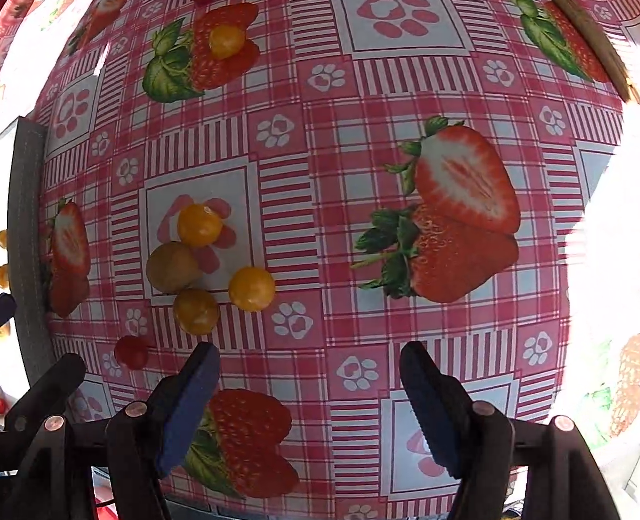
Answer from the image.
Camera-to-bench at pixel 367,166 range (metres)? roughly 0.140 meters
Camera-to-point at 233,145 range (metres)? roughly 0.148 meters
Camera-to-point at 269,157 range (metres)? roughly 0.145 meters
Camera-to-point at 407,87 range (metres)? roughly 0.136 meters
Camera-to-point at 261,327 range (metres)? roughly 0.147 meters
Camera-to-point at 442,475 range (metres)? roughly 0.131 meters
